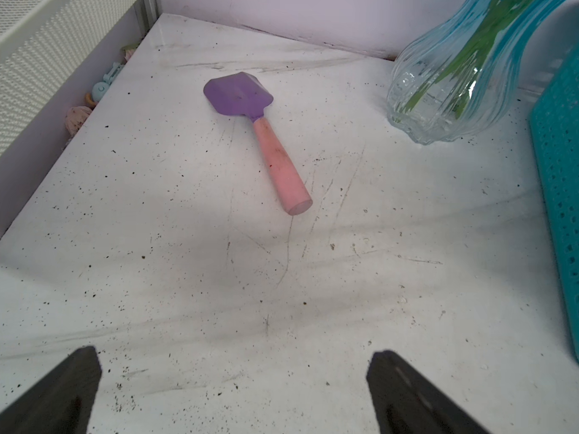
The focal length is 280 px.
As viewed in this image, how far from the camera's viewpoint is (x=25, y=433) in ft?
0.181

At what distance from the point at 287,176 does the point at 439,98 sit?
0.557 feet

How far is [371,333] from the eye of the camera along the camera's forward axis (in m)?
0.254

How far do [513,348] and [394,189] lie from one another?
155 millimetres

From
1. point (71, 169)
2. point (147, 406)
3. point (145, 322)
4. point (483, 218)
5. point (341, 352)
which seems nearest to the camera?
point (147, 406)

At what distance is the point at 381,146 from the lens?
0.347 meters

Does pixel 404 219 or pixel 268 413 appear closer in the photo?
pixel 268 413

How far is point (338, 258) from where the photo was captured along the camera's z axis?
0.910ft

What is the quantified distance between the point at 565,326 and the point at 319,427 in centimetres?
22.8

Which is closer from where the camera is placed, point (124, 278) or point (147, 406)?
point (147, 406)

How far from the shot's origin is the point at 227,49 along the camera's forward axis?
38.2 cm

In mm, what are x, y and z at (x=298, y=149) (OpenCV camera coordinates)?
(7, -72, 325)

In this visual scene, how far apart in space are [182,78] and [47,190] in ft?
0.670

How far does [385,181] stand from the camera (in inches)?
12.86

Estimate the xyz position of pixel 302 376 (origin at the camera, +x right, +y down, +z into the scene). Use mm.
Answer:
(7, 114, 229)

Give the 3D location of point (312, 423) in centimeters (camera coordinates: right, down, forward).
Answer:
(1.4, 13.9, 21.7)

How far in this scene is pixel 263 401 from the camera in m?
0.216

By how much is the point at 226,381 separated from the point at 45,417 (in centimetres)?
17.0

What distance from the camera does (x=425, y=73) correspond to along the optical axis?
0.306 meters

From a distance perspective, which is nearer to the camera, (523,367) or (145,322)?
(145,322)

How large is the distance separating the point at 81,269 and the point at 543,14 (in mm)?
429

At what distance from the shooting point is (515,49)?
0.281 meters

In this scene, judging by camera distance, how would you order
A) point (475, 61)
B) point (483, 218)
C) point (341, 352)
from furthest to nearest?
point (483, 218) > point (475, 61) > point (341, 352)
